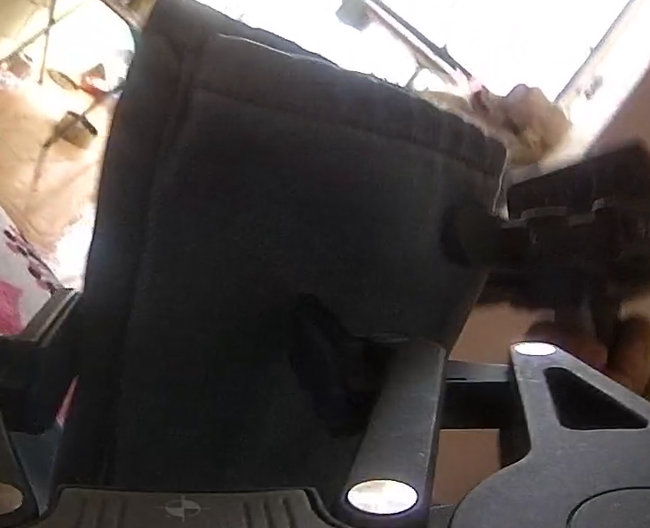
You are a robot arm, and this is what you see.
The spot at [2, 287] is less than 0.24 m from camera, true?
[A] Yes
[B] No
[B]
what is distance of the spot at [473, 68] to the camera
[A] 2.7 m
[B] 1.6 m
[A]
How far into the scene is the spot at [468, 60], counting from the camera?
[A] 2.7 m
[B] 1.7 m
[A]
Distance between the spot at [384, 13] and the spot at [2, 287] please
[A] 2.5 m
[B] 0.8 m
[C] 1.4 m
[A]
nearer the camera? the spot at [405, 476] or the spot at [384, 13]
[A] the spot at [405, 476]
[B] the spot at [384, 13]
[A]
